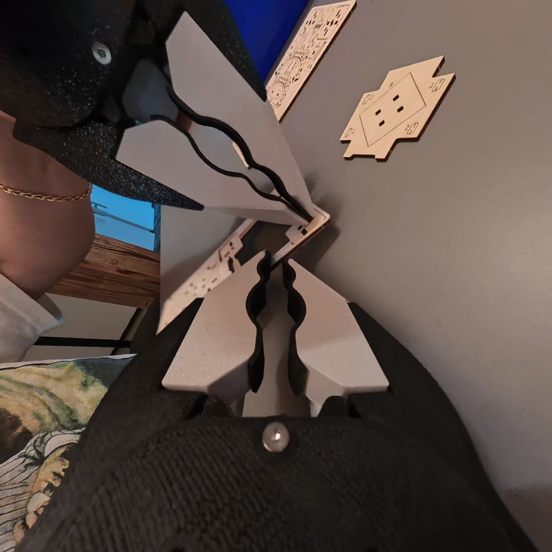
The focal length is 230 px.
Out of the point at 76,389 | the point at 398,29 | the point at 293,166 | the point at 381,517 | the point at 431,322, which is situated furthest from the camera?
the point at 76,389

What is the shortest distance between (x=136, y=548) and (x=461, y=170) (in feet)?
0.506

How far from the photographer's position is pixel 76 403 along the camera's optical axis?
277mm

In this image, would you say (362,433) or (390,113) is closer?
(362,433)

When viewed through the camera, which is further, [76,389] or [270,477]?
[76,389]

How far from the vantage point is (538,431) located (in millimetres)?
69

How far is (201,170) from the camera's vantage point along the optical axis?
111mm

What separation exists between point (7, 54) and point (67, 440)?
13.22 inches

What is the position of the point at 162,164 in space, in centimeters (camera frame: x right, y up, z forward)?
(-5.2, 5.1, 10.6)

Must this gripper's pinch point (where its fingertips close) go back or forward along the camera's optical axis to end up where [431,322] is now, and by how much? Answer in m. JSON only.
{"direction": "back", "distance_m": 0.056}

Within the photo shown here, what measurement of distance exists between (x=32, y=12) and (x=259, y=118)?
3.12 inches

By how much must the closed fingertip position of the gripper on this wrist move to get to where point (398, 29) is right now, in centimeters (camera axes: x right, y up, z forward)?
(8.2, 15.2, 0.4)

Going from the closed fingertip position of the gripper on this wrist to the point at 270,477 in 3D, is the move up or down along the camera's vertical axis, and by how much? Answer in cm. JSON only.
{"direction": "down", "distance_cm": 5.3}

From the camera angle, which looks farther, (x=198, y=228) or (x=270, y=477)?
(x=198, y=228)

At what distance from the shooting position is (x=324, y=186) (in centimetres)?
16.6

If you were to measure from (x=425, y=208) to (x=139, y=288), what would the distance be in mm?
942

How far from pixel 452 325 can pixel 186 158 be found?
0.439 feet

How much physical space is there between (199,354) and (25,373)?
34.7 centimetres

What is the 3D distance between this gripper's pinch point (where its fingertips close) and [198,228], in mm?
223

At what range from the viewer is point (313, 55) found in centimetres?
22.4

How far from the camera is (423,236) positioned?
108 mm

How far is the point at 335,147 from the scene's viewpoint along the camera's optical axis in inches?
6.67

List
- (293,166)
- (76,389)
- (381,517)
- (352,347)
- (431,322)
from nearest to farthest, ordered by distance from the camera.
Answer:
(381,517) → (352,347) → (431,322) → (293,166) → (76,389)

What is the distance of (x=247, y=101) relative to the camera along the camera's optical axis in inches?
4.10

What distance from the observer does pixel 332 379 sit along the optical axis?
0.065 meters

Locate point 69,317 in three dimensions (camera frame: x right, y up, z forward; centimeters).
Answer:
(-259.2, -51.8, 291.0)

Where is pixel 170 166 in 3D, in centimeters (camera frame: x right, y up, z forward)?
(-4.9, 5.0, 10.7)
